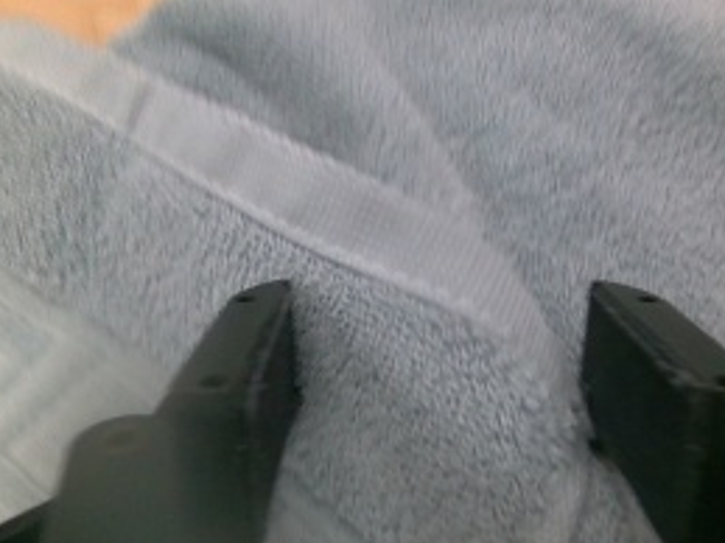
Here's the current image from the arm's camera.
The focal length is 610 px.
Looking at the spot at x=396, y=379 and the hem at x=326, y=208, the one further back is the hem at x=326, y=208.
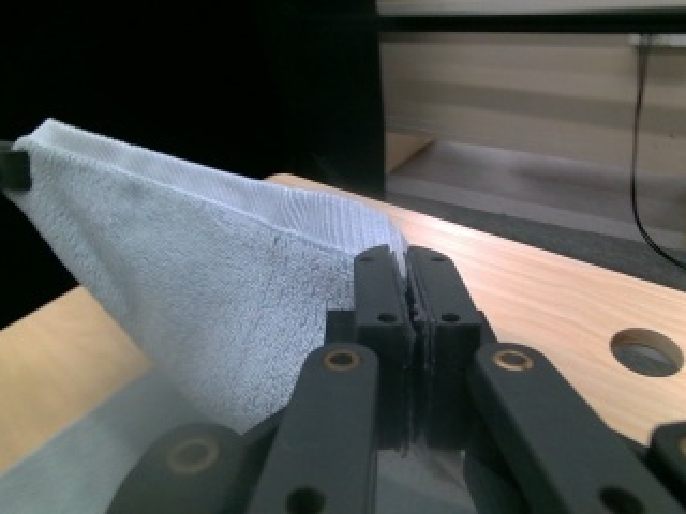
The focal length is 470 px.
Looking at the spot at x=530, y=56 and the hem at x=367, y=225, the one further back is the spot at x=530, y=56.
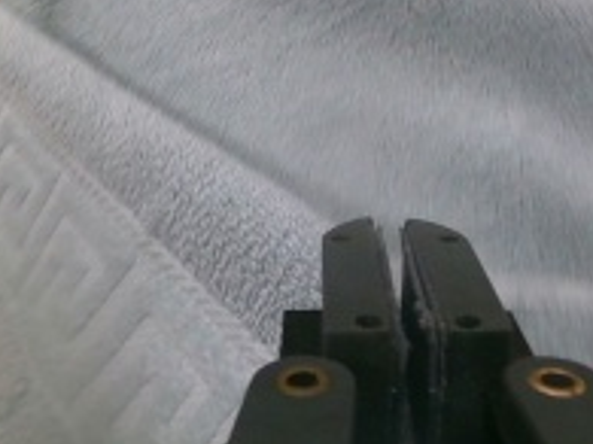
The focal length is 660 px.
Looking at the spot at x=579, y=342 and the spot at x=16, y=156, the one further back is the spot at x=16, y=156.
